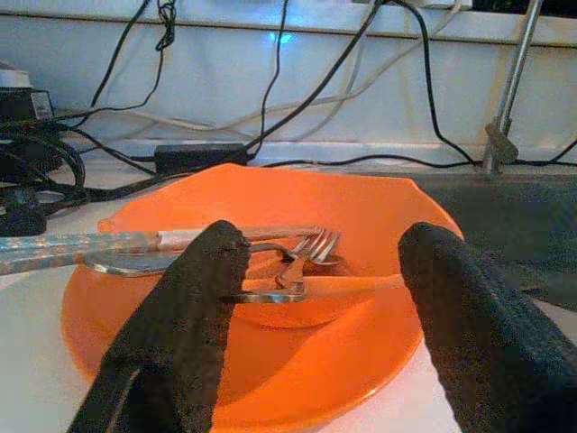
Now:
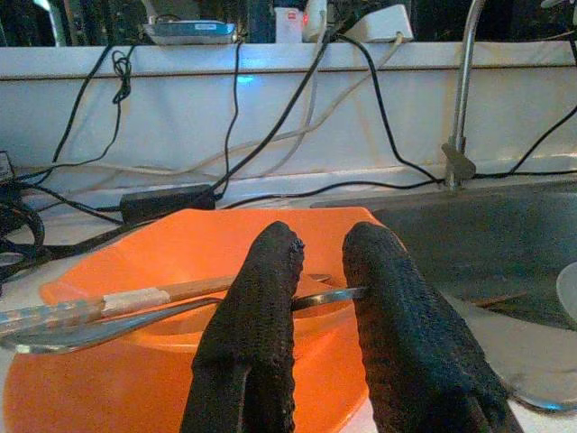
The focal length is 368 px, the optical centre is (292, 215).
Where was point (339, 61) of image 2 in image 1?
[389, 26]
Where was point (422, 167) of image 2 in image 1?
[460, 146]
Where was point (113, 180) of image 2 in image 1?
[147, 131]
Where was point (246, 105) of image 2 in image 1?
[287, 66]
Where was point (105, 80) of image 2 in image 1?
[147, 26]
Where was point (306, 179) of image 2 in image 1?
[340, 148]
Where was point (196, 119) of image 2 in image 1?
[235, 75]
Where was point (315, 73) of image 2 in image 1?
[363, 37]
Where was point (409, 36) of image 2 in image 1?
[468, 4]
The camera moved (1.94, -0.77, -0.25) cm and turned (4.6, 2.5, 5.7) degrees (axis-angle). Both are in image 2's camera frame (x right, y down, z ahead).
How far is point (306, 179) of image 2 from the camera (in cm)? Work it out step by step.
Same point in image 1: (340, 148)
Lens distortion: small
Corrected for the turn = (340, 148) rotated by (-4.6, -2.5, -5.7) degrees = (318, 175)
Shift in x = 318 − 306 = 12 px
Pixels from centre = 318 − 292 = 26 px
Depth = (focal length × move right − pixels from centre × move ahead) ÷ shift = (368 × 1.94 − 26 × (-0.25)) ÷ 12 = (713.92 − (-6.5)) ÷ 12 = 720.42 ÷ 12 = 60.0 cm
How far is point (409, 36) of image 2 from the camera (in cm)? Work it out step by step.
Same point in image 1: (468, 4)
Lens distortion: small
Corrected for the turn = (468, 4) rotated by (-4.6, -2.5, -5.7) degrees = (423, 30)
Shift in x = 423 − 409 = 14 px
Pixels from centre = 423 − 292 = 131 px
Depth = (focal length × move right − pixels from centre × move ahead) ÷ shift = (368 × 1.94 − 131 × (-0.25)) ÷ 14 = (713.92 − (-32.75)) ÷ 14 = 746.67 ÷ 14 = 53.3 cm
